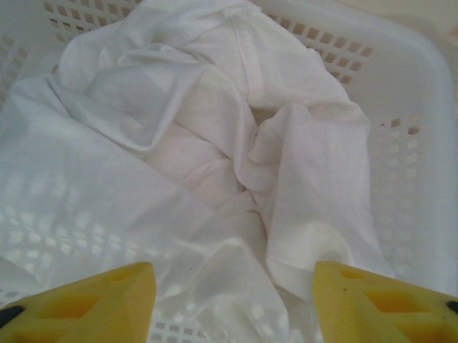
<question>Nudging the basket at <422, 107> so it sits further from the image's vertical centre line means moving it which way, left or right?
1. right
2. left</question>
<answer>1</answer>
<question>If the basket at <422, 107> were dragged vertically to the bottom of the photo, would the bottom-right quarter contain it?
1. no
2. yes</question>
<answer>2</answer>
